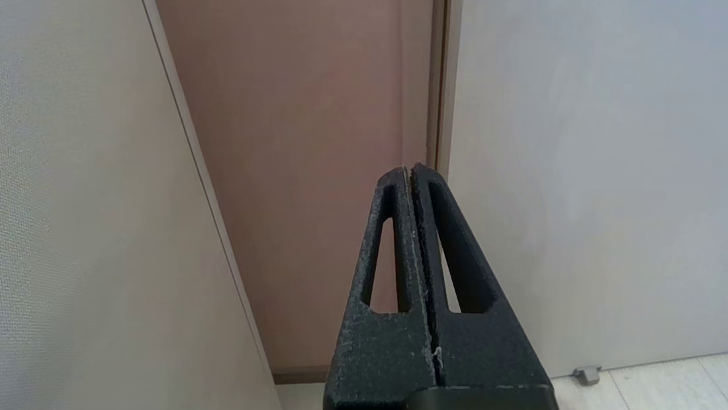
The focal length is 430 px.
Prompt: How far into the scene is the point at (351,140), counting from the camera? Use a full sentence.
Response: The estimated depth of the point at (351,140) from the camera is 0.600 m.

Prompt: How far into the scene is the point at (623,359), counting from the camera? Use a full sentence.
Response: The estimated depth of the point at (623,359) from the camera is 0.842 m.

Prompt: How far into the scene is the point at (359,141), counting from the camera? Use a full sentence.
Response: The estimated depth of the point at (359,141) from the camera is 0.601 m.

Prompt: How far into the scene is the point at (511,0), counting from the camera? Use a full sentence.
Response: The estimated depth of the point at (511,0) from the camera is 0.440 m.

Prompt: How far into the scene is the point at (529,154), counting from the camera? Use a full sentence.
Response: The estimated depth of the point at (529,154) from the camera is 0.548 m.

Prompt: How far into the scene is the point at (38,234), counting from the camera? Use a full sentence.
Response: The estimated depth of the point at (38,234) from the camera is 0.252 m.

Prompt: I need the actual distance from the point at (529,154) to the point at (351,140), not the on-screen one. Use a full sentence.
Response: Taking depth into account, the point at (529,154) and the point at (351,140) are 0.238 m apart.

